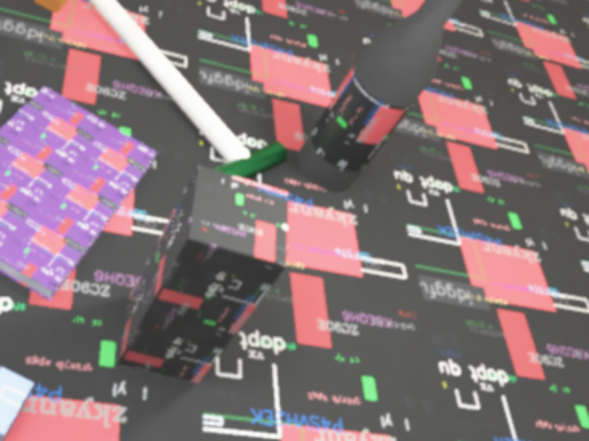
Seen from the camera, the surface at (245, 314) lies at a depth of 23.4 inches.
The estimated depth of the hammer at pixel (184, 94) from the camera is 33.8 inches.
The depth of the surface at (459, 176) minus the depth of the surface at (63, 173) comes out to 11.3 inches.
